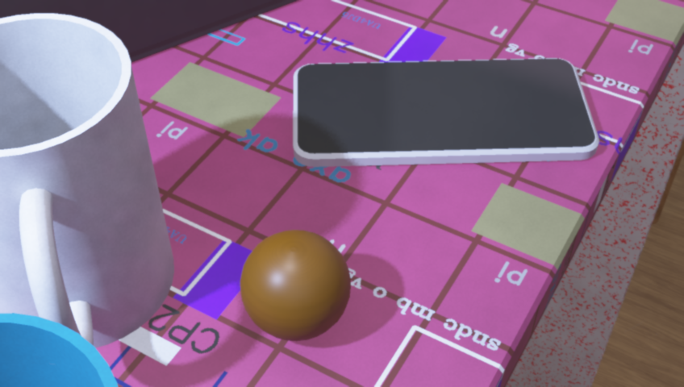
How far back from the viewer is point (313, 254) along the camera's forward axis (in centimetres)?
33.6

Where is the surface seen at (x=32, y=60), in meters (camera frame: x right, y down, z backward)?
(-0.116, -0.050, -0.340)

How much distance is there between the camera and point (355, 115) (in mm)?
438

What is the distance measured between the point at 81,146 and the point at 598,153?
249mm

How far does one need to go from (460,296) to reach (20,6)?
0.237 metres

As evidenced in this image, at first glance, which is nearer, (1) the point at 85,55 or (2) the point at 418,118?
(1) the point at 85,55

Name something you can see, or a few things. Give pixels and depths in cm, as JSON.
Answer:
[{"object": "ball", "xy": [295, 285], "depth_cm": 33.1}]

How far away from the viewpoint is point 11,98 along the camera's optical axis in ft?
1.141

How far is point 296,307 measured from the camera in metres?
0.331

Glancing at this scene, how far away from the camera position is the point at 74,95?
1.159 feet

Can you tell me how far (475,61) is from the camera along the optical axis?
0.466 metres

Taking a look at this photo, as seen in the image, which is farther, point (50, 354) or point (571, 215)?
point (571, 215)

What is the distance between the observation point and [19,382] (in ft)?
0.817

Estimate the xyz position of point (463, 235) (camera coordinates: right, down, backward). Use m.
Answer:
(0.053, 0.018, -0.397)

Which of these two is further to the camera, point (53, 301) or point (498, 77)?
point (498, 77)

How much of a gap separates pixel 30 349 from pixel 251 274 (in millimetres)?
111

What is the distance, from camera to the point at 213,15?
19.14 inches

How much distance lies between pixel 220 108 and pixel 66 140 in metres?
0.175
